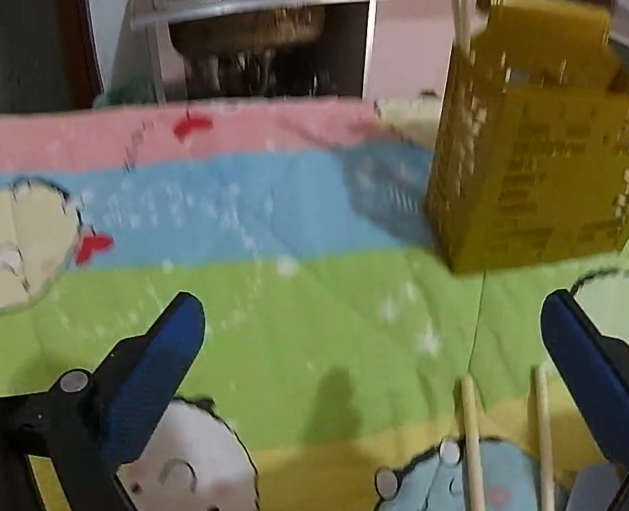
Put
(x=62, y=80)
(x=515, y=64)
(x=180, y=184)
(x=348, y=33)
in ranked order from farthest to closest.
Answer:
(x=62, y=80) → (x=348, y=33) → (x=180, y=184) → (x=515, y=64)

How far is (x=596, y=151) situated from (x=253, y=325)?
0.726ft

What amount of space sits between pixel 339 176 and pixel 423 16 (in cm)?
102.8

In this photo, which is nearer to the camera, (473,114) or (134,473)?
(134,473)

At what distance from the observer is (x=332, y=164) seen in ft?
1.068

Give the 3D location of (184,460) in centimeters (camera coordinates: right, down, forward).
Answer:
(-6.5, 10.1, 17.6)

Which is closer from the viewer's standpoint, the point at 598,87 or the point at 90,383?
the point at 90,383

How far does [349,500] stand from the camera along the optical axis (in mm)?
164

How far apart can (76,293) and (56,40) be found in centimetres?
139.0

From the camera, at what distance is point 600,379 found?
7.2 centimetres

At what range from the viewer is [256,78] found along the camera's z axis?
130.8 cm

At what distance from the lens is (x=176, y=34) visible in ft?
2.982

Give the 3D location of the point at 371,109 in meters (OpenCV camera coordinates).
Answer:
(0.054, -0.142, 0.382)

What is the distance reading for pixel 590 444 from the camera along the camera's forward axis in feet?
0.541

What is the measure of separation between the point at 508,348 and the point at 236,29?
976 millimetres

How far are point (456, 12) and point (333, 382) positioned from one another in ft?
0.712

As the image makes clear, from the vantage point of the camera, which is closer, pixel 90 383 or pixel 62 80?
pixel 90 383

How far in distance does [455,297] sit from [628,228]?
152mm

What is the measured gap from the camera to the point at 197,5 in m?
0.774

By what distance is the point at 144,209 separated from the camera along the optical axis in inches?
11.45

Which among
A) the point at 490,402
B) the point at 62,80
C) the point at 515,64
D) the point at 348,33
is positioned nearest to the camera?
the point at 490,402

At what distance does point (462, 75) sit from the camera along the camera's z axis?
0.208 m

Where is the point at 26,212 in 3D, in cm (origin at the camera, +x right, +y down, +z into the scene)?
(-24.5, -2.3, 28.5)
